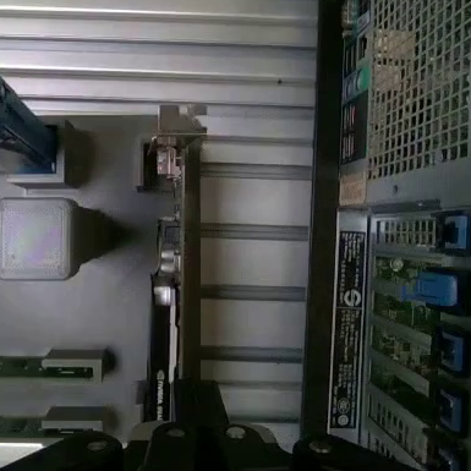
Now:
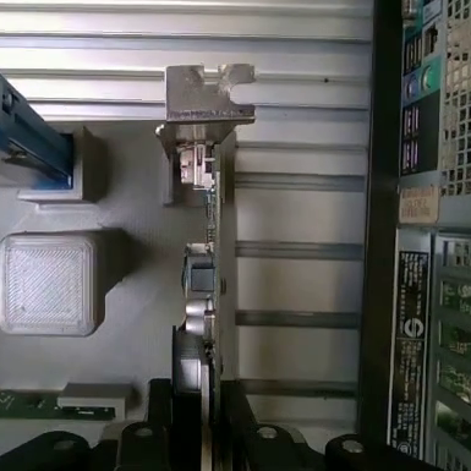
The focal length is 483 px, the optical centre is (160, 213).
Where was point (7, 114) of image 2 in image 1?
[1, 103]
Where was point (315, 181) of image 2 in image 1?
[269, 170]
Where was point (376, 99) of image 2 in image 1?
[320, 99]
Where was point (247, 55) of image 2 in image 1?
[212, 60]
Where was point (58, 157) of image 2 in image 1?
[43, 145]
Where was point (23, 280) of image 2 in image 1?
[14, 234]
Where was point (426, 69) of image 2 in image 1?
[359, 72]
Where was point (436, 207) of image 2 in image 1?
[364, 189]
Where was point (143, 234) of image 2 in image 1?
[118, 216]
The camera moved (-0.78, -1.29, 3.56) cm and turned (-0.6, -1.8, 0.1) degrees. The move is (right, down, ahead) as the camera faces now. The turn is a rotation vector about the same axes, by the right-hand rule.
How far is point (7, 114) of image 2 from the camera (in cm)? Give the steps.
Same point in image 1: (1, 103)
Lens distortion: small
Without the rotation = (1, 103) rotated by (0.6, 1.8, -0.1) degrees = (17, 99)
Shift in y = 99 - 114 = -15 px
Pixels from centre = 99 - 213 = -114 px
Depth = (focal length * move down - pixels from centre * move ahead) / shift = (483 * (-1.29) - (-114) * 3.56) / (-15) = (-623.07 - (-405.84)) / (-15) = -217.23 / (-15) = 14.5 cm
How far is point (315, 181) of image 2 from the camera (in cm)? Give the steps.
Same point in image 1: (269, 170)
Lens distortion: small
Without the rotation = (269, 170) rotated by (0.6, 1.8, -0.1) degrees = (285, 164)
Shift in x = 285 - 315 = -30 px
Pixels from centre = 285 - 160 = 125 px
Depth = (focal length * move right - pixels from centre * move ahead) / shift = (483 * (-0.78) - 125 * 3.56) / (-30) = (-376.74 - 445) / (-30) = -821.74 / (-30) = 27.4 cm
